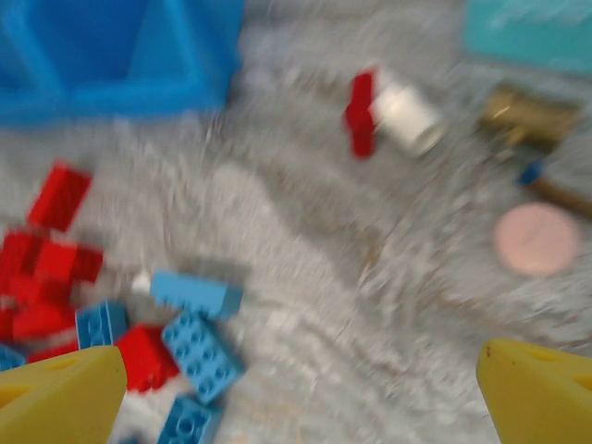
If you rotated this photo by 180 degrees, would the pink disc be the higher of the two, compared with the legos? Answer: no
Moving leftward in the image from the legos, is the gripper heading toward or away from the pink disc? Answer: away from
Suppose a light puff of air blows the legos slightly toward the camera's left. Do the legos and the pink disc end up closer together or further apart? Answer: further apart
